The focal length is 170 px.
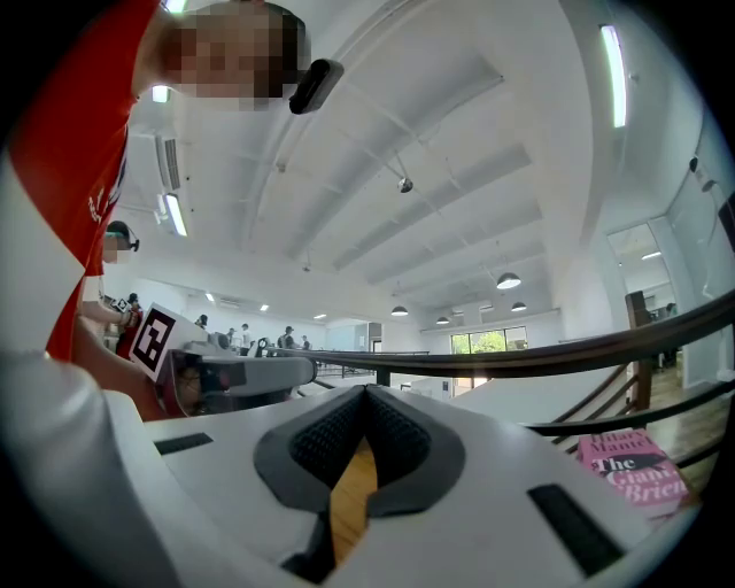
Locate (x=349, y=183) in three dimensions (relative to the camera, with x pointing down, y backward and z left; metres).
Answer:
(-1.924, -2.622, 0.313)

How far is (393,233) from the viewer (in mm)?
3730

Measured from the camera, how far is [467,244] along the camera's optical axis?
12.511 feet

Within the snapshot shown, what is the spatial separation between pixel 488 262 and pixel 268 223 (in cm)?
575.3

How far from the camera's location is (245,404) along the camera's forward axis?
110 mm

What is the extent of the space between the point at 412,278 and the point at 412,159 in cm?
373.3

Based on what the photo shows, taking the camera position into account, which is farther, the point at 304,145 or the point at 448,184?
the point at 448,184

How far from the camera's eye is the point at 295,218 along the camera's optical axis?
10.561 feet

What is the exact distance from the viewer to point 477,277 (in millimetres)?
5119

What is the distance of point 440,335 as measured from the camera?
22.734 ft

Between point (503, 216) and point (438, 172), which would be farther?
point (503, 216)

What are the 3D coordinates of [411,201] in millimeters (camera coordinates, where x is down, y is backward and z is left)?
(-1853, -3077, -851)

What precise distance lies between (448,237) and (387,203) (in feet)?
5.890

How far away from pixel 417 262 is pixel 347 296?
2.295 meters

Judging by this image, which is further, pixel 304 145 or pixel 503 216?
pixel 503 216

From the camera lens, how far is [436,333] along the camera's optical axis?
269.85 inches

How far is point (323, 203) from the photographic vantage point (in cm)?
299.4
